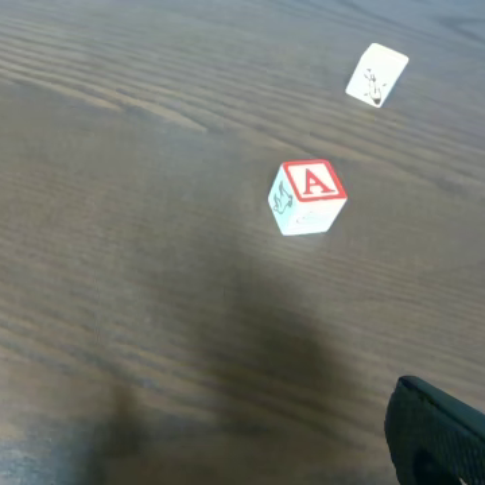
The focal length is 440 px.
tool tip to the block located at <307, 197> along axis - 0.148 metres
the block located at <307, 197> lateral side - right
